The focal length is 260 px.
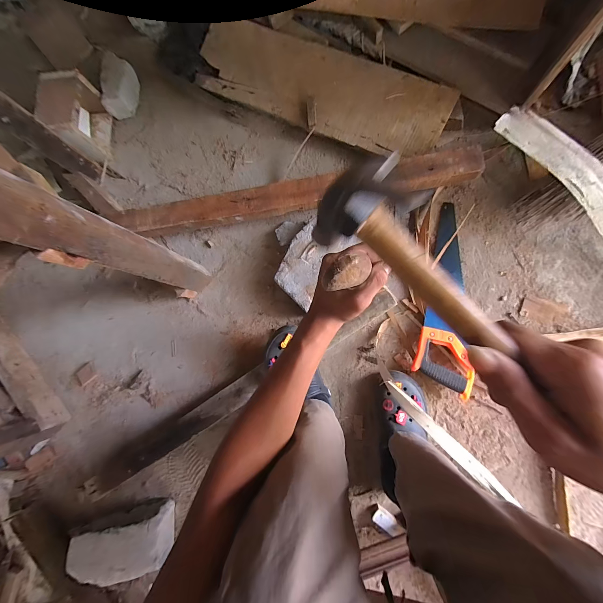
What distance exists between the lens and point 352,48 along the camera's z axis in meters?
0.682

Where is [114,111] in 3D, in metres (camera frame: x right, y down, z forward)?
(-0.519, -0.527, 0.735)

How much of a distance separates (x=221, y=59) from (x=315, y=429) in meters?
0.914

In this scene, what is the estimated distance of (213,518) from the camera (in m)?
0.247

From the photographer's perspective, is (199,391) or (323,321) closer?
(323,321)

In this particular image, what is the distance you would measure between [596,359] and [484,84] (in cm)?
78.7

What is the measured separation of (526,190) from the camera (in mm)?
611

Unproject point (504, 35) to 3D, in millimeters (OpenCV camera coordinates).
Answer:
(456, -599, 596)

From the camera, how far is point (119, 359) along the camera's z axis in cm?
68.5

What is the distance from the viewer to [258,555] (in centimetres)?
18.8

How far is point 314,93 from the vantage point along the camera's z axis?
25.65 inches

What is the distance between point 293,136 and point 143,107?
0.444 meters

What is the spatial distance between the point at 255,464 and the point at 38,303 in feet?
2.616

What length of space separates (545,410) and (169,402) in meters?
0.713

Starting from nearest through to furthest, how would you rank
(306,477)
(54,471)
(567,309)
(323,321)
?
(306,477)
(323,321)
(567,309)
(54,471)

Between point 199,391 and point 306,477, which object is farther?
point 199,391

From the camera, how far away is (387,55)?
0.666 metres

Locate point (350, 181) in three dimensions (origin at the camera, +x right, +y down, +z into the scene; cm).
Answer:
(11.0, -26.9, 59.3)

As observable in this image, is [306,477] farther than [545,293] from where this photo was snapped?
No

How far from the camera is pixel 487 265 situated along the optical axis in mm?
614

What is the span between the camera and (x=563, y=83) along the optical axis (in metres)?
0.599

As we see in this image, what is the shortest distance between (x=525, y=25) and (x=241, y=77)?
0.655 m

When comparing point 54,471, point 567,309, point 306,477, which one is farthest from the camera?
point 54,471
